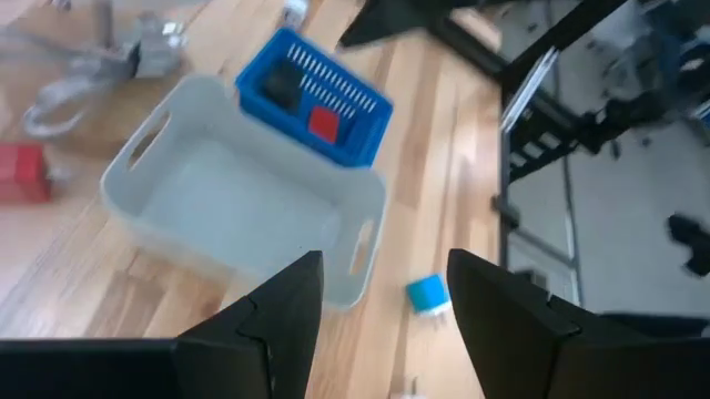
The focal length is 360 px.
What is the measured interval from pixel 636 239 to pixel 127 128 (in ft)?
10.523

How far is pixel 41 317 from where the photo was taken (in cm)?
24.5

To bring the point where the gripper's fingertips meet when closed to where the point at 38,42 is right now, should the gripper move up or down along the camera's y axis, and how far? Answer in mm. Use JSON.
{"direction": "up", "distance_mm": 121}

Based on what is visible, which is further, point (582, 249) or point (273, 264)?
point (582, 249)

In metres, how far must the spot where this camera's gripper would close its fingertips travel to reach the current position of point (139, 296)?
0.252

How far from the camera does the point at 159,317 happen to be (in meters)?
0.278

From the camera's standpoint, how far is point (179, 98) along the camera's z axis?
0.279 m

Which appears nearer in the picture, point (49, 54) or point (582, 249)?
point (49, 54)

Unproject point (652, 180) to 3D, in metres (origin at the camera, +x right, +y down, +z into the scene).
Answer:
(2.653, -0.207, 3.190)

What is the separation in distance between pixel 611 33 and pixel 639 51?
0.547 m

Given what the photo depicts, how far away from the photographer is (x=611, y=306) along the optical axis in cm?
209.7

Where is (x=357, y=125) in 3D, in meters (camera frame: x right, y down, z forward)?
(0.000, -0.095, 0.441)

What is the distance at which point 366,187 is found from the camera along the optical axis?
355 mm

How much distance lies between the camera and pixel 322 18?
1.730 feet

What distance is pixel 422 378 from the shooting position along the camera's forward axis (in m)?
0.375

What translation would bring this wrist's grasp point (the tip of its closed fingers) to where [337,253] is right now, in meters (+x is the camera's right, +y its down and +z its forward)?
(-0.030, 0.033, 0.263)

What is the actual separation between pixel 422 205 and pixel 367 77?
0.675ft

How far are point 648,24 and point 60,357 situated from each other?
15.827 feet

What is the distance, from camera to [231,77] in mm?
407

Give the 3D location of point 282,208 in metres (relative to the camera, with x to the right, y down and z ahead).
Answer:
(-0.077, 0.006, 0.368)

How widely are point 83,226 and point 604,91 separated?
424.1cm

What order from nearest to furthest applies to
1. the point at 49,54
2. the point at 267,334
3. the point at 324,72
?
the point at 267,334 → the point at 49,54 → the point at 324,72

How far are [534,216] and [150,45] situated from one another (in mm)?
2240

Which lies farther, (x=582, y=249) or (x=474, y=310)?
(x=582, y=249)

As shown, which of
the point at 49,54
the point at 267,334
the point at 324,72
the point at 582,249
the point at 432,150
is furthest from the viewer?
the point at 582,249

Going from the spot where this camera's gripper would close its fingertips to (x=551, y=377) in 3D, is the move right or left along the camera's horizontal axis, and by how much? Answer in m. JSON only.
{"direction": "right", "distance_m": 0.022}

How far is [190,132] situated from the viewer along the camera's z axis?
32.9 centimetres
